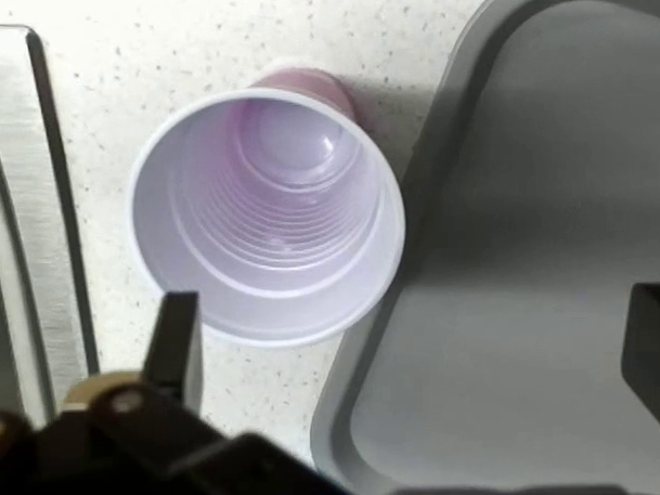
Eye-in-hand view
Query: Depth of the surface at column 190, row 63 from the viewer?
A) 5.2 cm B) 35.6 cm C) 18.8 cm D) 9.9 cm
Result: B) 35.6 cm
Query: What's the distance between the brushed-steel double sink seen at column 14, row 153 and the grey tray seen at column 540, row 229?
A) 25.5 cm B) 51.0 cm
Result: A) 25.5 cm
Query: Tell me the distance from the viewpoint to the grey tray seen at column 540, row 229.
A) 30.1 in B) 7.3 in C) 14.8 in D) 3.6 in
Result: C) 14.8 in
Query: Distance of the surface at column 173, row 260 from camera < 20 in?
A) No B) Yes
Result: B) Yes
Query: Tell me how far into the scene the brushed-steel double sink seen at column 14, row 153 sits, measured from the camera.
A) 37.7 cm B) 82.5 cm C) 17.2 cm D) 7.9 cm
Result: A) 37.7 cm
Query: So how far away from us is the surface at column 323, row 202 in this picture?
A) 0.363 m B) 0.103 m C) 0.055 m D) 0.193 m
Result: A) 0.363 m
